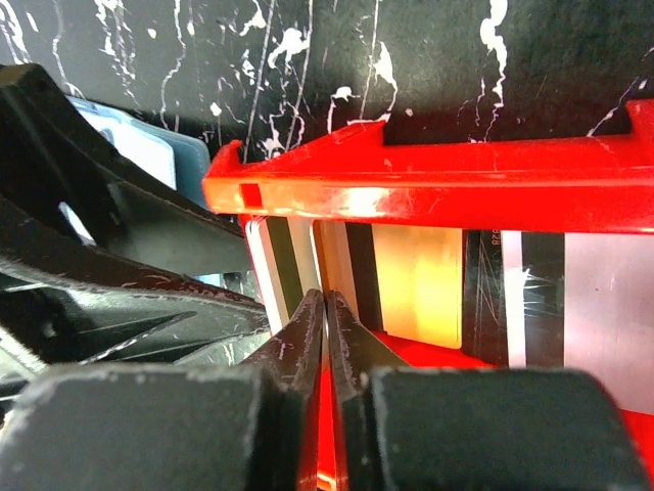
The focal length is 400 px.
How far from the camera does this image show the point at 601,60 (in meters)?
0.12

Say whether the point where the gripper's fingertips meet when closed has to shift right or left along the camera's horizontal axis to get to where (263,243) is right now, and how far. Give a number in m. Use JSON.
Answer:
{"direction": "left", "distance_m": 0.018}

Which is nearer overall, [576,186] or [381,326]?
[576,186]

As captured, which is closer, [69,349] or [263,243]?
[263,243]

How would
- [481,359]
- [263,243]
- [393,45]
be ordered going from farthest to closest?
[481,359] → [393,45] → [263,243]

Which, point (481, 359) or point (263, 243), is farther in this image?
point (481, 359)

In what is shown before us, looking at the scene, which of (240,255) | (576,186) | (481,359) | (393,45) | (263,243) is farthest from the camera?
(240,255)

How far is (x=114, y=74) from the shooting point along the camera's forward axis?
22.0 cm

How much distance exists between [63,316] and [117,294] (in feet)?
0.10

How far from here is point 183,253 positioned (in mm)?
185

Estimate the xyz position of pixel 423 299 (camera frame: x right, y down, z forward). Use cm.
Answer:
(3.9, 2.1, 17.0)

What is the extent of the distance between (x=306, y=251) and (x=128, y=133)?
150 millimetres

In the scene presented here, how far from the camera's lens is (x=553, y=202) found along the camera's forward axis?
68mm

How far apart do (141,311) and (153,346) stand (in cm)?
2.3

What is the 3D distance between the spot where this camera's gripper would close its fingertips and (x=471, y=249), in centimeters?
5.8

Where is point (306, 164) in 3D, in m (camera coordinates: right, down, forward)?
(-0.006, -0.022, 0.103)

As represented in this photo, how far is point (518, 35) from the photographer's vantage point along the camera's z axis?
0.12 meters

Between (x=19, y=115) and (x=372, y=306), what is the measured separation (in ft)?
0.50

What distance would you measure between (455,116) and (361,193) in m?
0.08

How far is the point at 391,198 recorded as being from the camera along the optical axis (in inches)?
3.23

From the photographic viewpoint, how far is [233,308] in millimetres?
156

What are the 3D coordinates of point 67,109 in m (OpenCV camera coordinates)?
(-0.101, -0.053, 0.151)

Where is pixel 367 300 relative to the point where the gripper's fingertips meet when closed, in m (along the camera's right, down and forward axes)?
(0.018, 0.004, 0.035)

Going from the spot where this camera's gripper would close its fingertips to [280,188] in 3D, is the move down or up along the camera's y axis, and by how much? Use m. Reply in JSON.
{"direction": "up", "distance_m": 0.034}

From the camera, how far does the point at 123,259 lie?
0.14 meters

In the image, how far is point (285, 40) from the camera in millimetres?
163

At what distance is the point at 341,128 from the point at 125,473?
5.62 inches
